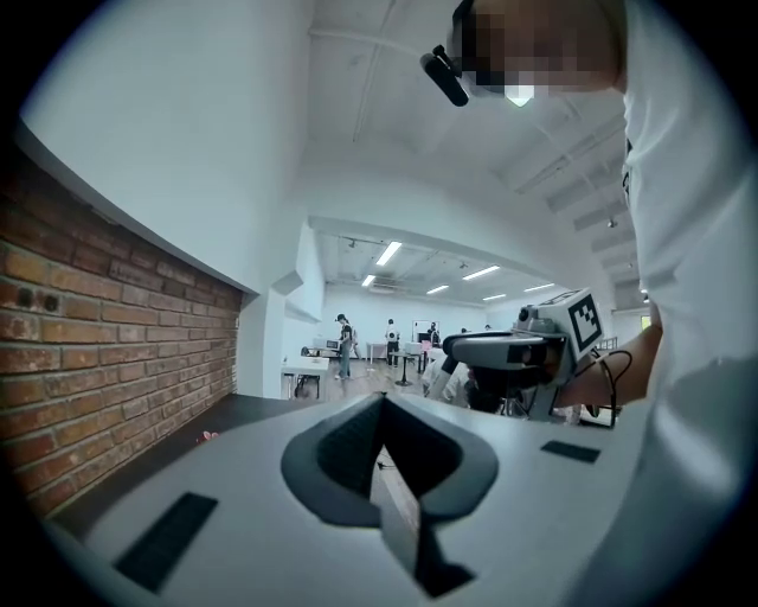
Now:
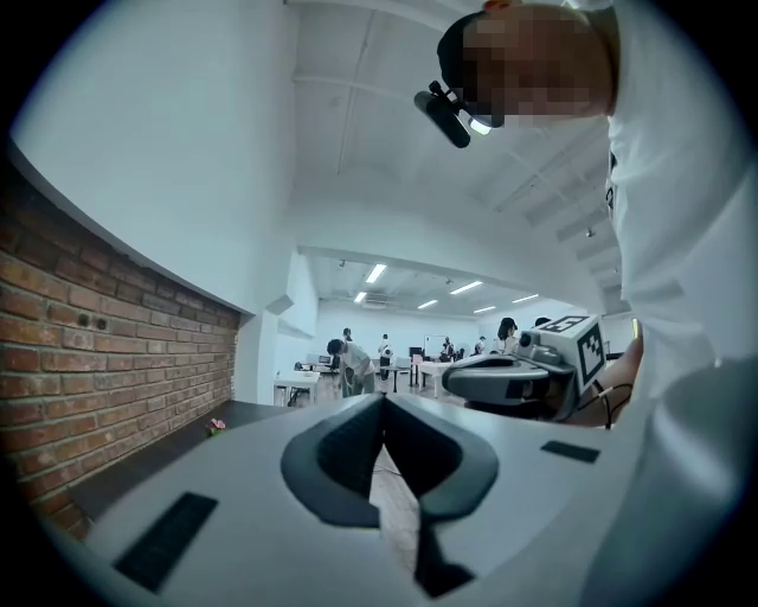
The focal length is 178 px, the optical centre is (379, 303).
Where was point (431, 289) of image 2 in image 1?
[442, 274]
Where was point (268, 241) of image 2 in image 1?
[274, 209]
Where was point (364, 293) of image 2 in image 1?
[372, 276]
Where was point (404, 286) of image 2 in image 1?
[414, 270]
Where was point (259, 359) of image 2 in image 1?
[264, 346]
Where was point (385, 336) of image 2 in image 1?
[391, 321]
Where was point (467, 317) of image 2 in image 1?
[476, 304]
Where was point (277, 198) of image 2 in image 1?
[286, 162]
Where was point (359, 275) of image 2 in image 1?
[368, 257]
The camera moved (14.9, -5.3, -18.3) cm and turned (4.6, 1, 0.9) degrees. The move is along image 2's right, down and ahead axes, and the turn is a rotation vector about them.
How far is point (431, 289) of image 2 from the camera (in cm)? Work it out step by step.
Same point in image 1: (442, 274)
Lens distortion: small
Without the rotation = (442, 274) rotated by (-4.6, -1, -0.9) degrees = (438, 288)
Shift in x = 438 - 431 = 7 px, too small to triangulate
Estimated depth ≈ 482.4 cm
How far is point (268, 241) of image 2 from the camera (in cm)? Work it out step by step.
Same point in image 1: (274, 209)
Lens distortion: too large to triangulate
Estimated depth ≈ 133.9 cm
